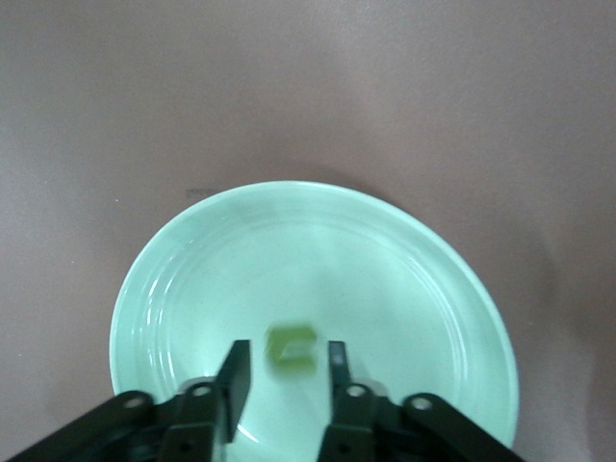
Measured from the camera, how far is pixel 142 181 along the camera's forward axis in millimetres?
203

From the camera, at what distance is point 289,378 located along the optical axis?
0.655 feet

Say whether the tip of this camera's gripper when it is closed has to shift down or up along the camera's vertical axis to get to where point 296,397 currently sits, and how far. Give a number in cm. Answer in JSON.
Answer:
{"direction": "down", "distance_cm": 2.6}

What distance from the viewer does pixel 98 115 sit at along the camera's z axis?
0.20m

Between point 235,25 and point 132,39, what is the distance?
57 millimetres

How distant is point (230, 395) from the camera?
12.4cm

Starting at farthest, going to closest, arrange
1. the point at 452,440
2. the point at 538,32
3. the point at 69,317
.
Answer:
the point at 69,317
the point at 538,32
the point at 452,440

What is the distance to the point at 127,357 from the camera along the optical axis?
0.652ft

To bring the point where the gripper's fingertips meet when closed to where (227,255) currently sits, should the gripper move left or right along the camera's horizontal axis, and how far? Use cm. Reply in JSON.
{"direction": "left", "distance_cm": 3.3}

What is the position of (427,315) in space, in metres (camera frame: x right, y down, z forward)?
(0.056, 0.038, 0.177)

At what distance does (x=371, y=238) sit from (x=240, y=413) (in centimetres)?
9.2

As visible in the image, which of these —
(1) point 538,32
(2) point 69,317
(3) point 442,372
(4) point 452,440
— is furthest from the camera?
(2) point 69,317

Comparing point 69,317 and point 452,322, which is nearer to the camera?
point 452,322

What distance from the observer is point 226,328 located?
202 mm

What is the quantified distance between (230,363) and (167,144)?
0.12m

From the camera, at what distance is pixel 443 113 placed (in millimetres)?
169

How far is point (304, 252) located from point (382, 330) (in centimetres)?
5.4

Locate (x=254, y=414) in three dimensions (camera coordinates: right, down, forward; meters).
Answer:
(-0.032, 0.100, 0.208)

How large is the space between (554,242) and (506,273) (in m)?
0.03

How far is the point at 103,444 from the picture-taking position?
9.4cm

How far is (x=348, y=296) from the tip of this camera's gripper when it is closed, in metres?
0.05

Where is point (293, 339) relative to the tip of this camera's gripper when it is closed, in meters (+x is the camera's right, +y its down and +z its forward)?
(0.001, -0.008, 0.030)

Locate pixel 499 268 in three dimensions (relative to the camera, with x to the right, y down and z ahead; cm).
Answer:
(8.9, 1.6, 17.5)

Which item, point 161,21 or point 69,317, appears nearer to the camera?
point 161,21

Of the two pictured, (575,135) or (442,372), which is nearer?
(575,135)

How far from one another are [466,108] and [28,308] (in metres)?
0.28

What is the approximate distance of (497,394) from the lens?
6.43 inches
